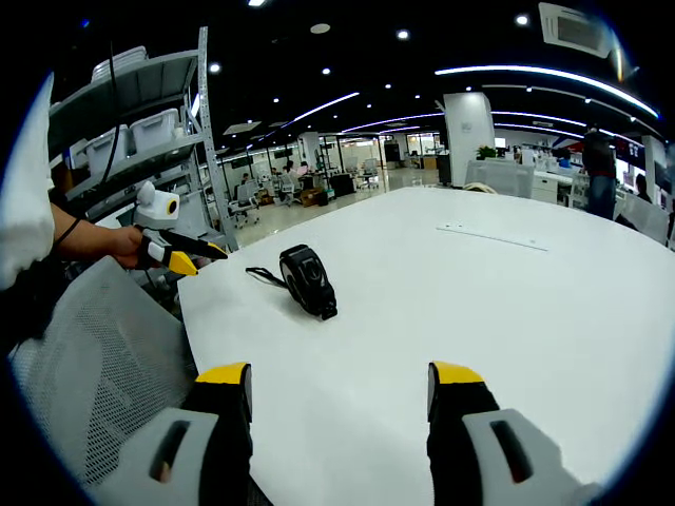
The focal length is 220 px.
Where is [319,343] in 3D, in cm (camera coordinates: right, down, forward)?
(-2.7, 9.9, 25.6)

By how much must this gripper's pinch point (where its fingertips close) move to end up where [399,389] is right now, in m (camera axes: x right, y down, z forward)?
(0.051, 0.060, 0.055)

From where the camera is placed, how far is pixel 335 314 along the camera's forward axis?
0.981ft

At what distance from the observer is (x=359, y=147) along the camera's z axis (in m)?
5.23

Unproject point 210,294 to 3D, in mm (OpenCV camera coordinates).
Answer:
(-275, 71, 410)

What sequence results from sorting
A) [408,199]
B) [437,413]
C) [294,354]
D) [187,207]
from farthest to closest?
[187,207] > [408,199] > [294,354] > [437,413]

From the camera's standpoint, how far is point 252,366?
23.0 cm

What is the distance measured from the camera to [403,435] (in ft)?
0.45

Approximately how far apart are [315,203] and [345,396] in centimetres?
454.5

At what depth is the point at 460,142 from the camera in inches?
161.77

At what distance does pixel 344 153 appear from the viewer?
527.7 cm

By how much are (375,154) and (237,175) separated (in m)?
3.58

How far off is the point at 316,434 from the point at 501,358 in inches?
7.77

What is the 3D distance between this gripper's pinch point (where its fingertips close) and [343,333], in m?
0.14

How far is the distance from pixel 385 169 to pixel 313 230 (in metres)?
5.39

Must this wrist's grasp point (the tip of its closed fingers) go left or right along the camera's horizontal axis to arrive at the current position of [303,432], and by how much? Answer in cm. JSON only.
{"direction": "left", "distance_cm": 3.7}

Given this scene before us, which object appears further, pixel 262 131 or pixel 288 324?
pixel 262 131

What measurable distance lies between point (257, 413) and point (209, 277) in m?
0.42

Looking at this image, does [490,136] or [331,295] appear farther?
[490,136]

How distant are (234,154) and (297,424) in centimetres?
620.1

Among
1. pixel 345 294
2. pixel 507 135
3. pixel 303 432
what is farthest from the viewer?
pixel 507 135

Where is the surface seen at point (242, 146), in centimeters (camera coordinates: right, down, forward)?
(-258.5, -300.5, 486.5)

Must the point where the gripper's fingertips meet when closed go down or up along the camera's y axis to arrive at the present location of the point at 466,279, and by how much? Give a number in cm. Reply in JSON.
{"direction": "up", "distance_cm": 3.1}

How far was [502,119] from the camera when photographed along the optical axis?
4.08 metres

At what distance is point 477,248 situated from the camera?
403 millimetres

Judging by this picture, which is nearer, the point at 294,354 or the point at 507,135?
the point at 294,354

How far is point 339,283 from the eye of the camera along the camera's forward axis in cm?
37.6
